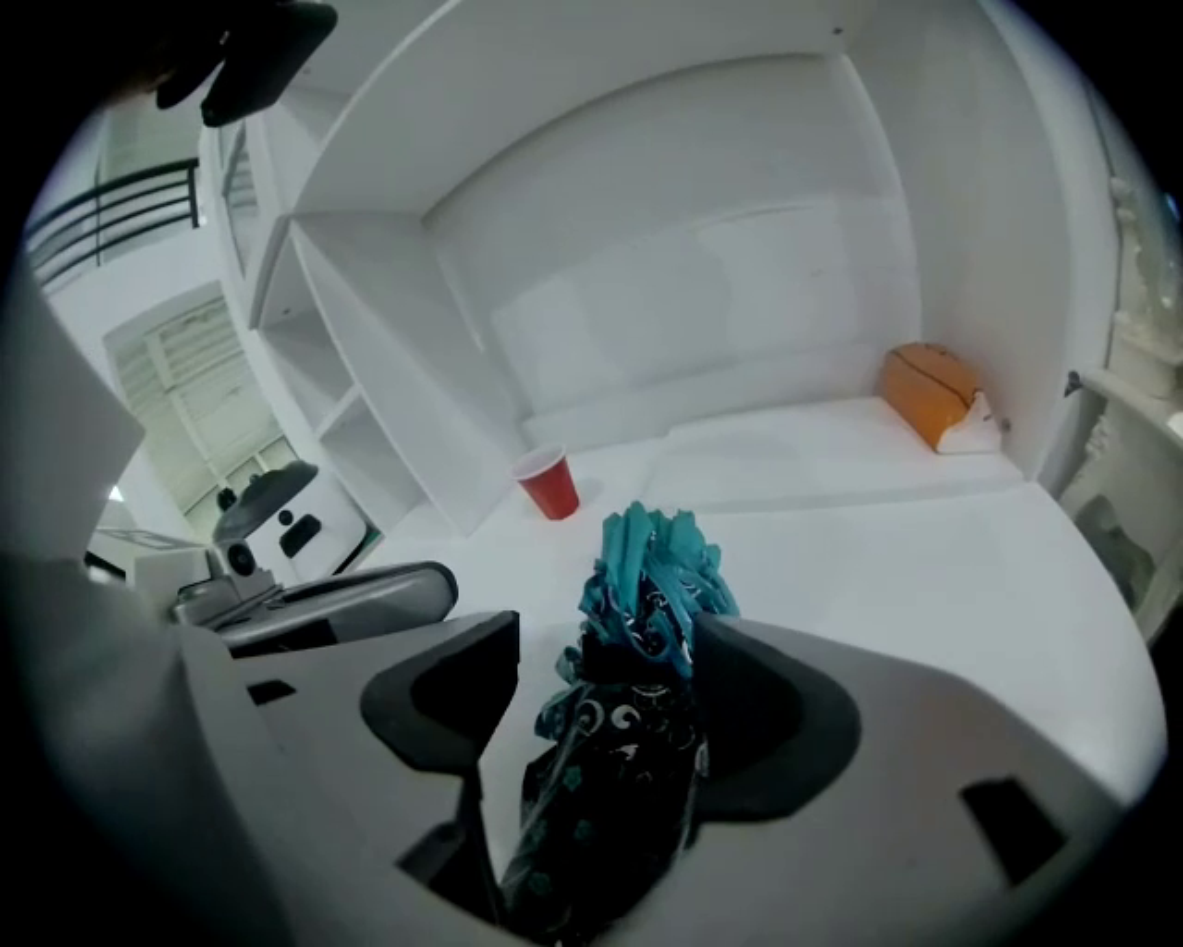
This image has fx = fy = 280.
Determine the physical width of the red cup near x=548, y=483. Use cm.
Maybe 6cm.
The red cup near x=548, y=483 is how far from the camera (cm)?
It's roughly 33cm from the lens.
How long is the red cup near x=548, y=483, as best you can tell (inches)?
4in or so.
